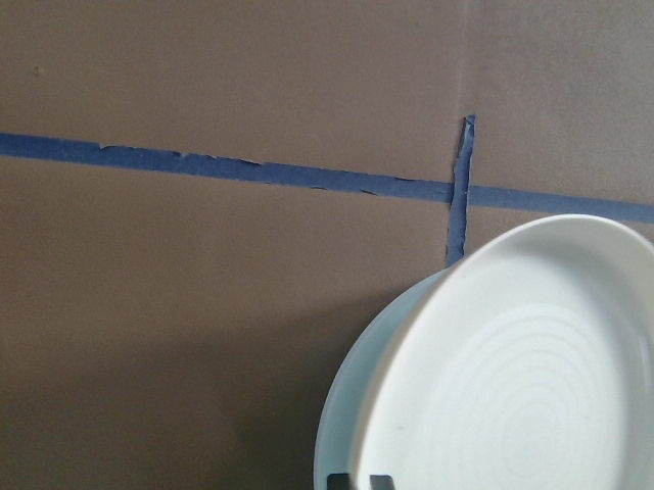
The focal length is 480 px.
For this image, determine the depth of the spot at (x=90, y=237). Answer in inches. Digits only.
8.0
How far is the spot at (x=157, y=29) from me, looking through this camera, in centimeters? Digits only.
20.7
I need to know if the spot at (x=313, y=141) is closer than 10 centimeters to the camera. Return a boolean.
false
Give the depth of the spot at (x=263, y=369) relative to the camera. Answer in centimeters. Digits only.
21.6
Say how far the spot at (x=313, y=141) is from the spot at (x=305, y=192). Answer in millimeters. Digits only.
24
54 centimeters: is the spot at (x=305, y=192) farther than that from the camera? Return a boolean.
false
